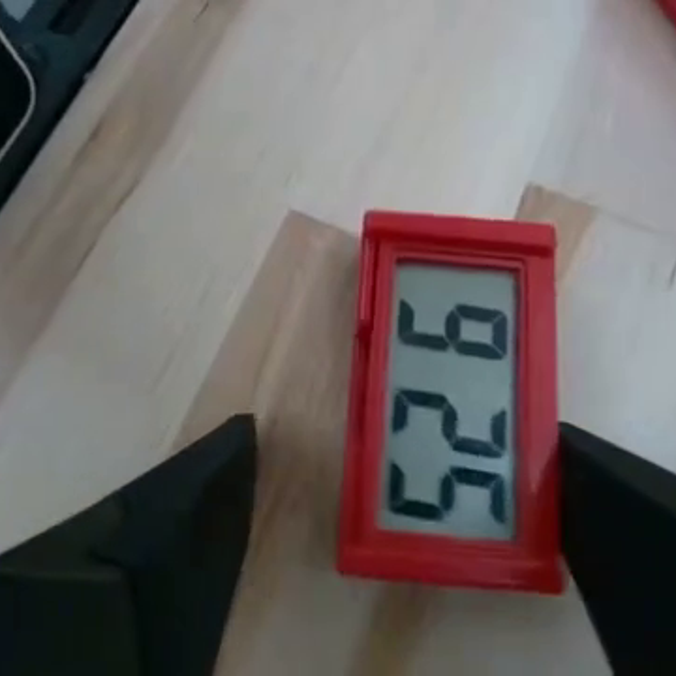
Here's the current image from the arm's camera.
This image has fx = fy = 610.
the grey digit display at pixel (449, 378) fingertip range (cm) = 1.6
